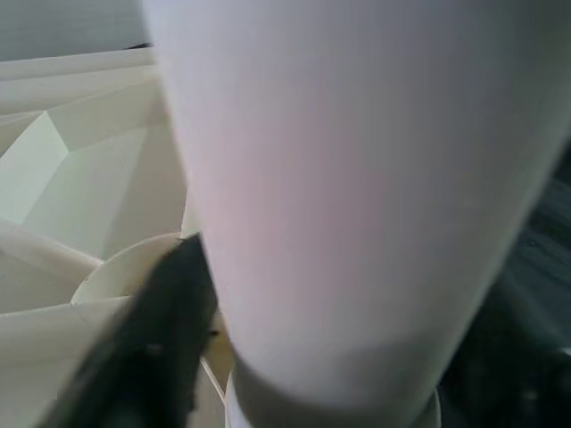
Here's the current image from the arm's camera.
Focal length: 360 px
1. the surface at 304,406 further than 3.5 centimetres from cam
(yes/no)
Yes.
2. By how much does the camera's distance to the surface at 281,404 exceed its distance to the surface at 425,86? No need to be exact. Spell it out.
Two centimetres.
3. How far into the scene is the surface at 543,25, counting from the camera? No need to be exact. Spell it out.
Four centimetres.
4. Tell me if the surface at 346,44 is beyond 2.5 centimetres from the camera. (yes/no)
Yes.
5. Guess how far the surface at 483,166 is from the lens. No need to be exact. Spell it out.
Five centimetres.
